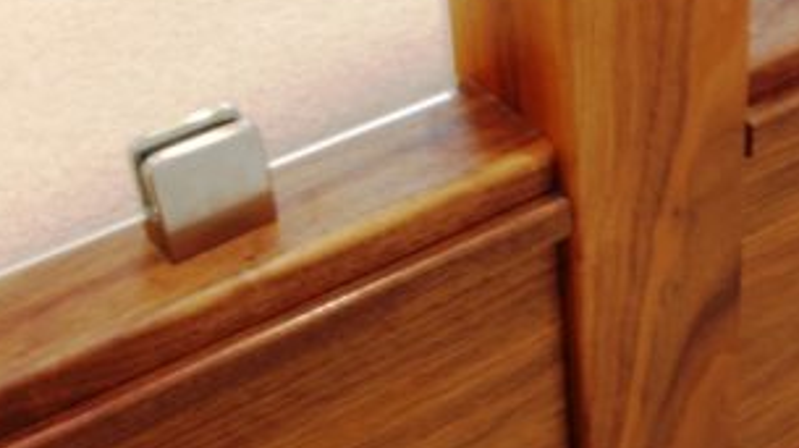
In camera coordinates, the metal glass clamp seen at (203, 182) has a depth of 77 cm.
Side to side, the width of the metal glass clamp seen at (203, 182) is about 5 cm.
